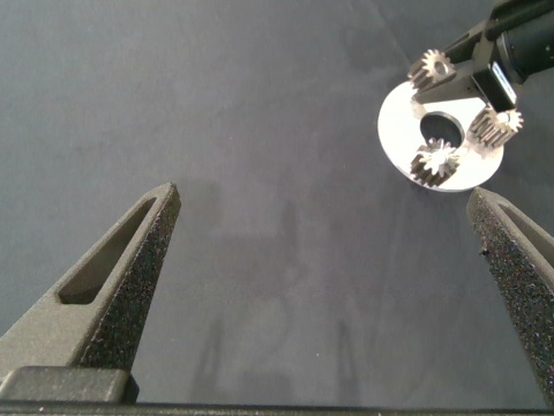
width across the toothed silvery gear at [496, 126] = 41 millimetres
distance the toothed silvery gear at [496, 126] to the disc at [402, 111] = 94 millimetres
